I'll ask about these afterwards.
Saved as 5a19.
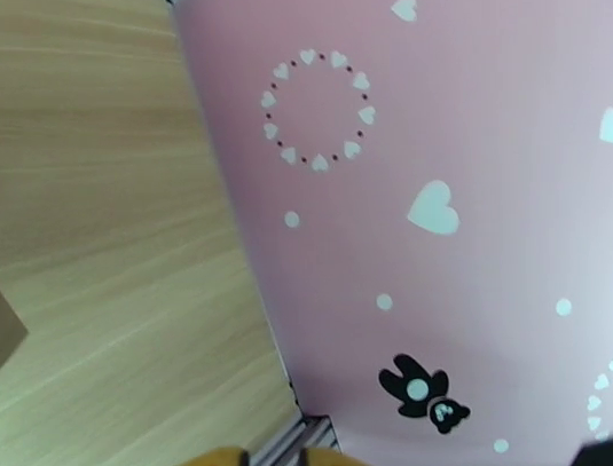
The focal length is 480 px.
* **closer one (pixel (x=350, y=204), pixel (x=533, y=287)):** pixel (x=533, y=287)
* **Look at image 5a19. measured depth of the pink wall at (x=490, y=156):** 0.57 metres
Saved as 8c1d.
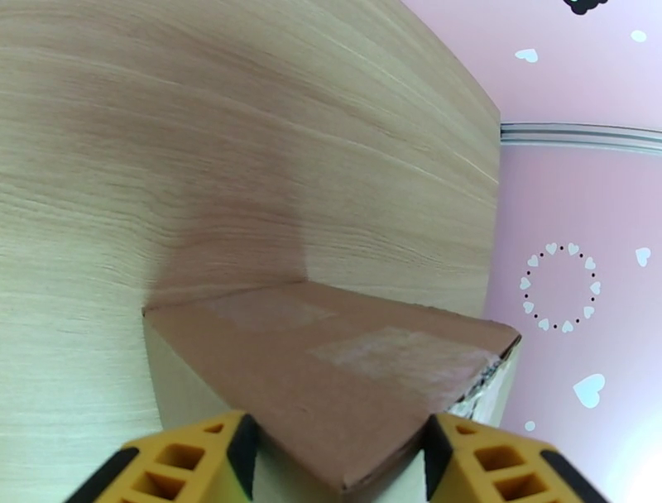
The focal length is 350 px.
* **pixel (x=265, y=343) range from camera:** 0.15 metres
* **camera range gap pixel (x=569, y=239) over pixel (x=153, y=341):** 0.38 metres
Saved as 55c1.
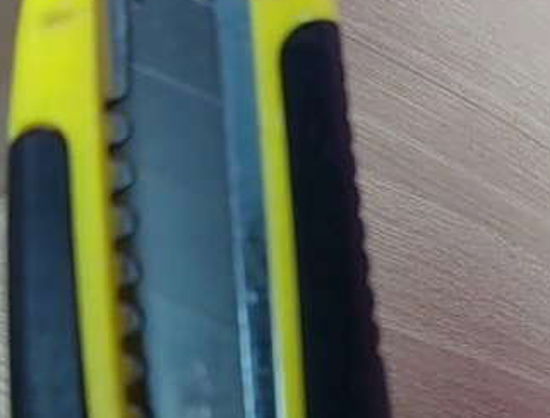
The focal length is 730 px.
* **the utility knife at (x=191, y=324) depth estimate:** 0.06 metres
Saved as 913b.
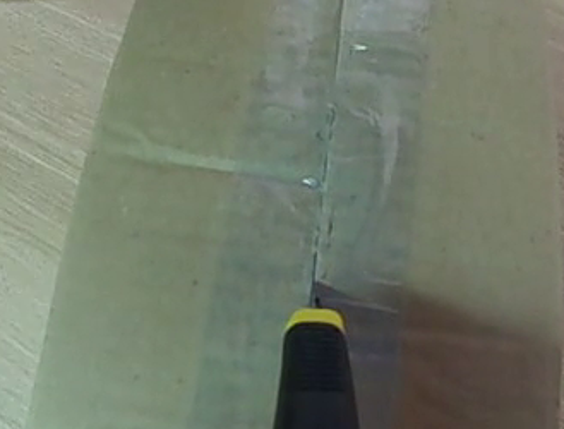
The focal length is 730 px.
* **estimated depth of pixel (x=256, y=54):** 0.20 metres
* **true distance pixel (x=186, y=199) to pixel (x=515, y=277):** 0.09 metres
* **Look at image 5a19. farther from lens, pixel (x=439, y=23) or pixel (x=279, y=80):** pixel (x=279, y=80)
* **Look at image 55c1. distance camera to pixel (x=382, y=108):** 0.26 metres
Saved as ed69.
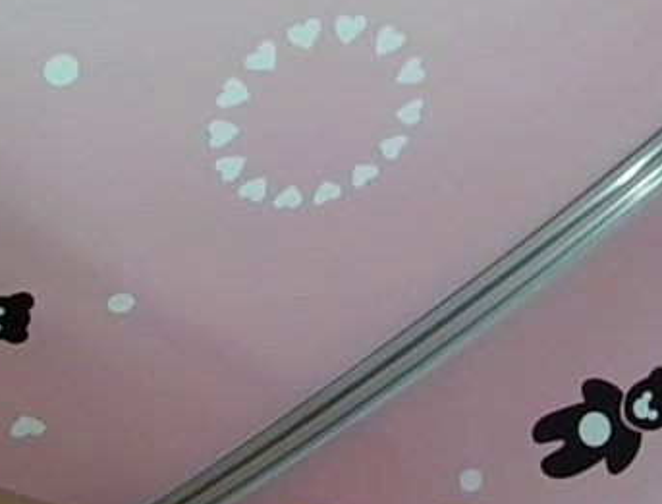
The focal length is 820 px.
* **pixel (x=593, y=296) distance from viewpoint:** 0.77 metres
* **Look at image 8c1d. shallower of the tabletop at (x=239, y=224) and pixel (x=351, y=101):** the tabletop at (x=239, y=224)
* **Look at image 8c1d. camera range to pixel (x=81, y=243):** 0.15 metres
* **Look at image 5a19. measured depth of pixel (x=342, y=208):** 0.66 metres
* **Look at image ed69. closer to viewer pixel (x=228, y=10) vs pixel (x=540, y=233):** pixel (x=228, y=10)
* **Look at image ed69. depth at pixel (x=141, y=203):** 0.59 metres
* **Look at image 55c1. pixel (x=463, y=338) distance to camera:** 0.24 metres
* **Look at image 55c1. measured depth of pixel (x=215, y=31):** 0.07 metres
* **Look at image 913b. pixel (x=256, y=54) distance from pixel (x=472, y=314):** 0.09 metres
